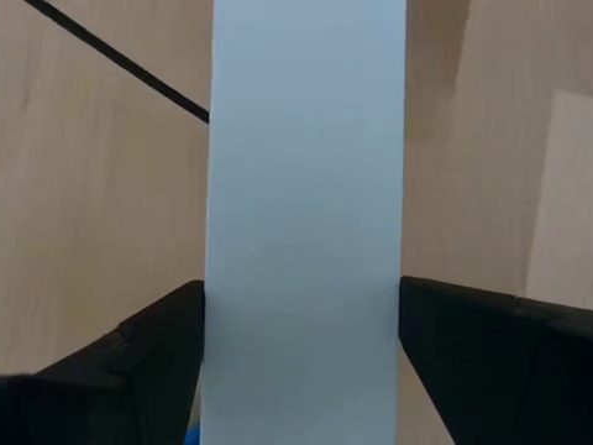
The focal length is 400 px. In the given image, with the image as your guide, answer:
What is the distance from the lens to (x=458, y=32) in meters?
0.169

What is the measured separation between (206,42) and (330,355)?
129 millimetres

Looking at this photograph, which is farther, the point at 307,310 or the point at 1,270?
the point at 1,270

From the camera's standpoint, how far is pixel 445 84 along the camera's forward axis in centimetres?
16.7

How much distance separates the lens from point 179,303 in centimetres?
8.6

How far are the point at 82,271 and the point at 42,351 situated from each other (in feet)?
0.110

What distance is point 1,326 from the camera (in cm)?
14.3

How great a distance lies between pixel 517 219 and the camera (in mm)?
169

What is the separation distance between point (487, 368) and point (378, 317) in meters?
0.032

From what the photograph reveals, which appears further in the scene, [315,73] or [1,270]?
[1,270]

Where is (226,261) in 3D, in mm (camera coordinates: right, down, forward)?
(-18, 10, 101)

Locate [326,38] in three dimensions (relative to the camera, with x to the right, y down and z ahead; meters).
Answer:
(0.008, -0.048, 0.105)

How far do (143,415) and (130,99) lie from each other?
0.428 feet

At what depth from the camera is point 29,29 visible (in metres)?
0.151

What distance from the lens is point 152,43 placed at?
157 millimetres

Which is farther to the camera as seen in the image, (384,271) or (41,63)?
(41,63)

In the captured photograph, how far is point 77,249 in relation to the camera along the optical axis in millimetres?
149

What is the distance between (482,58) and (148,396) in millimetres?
176

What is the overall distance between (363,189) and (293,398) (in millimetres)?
56

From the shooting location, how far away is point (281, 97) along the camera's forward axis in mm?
104

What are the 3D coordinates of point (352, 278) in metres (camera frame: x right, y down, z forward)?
(0.014, 0.014, 0.104)
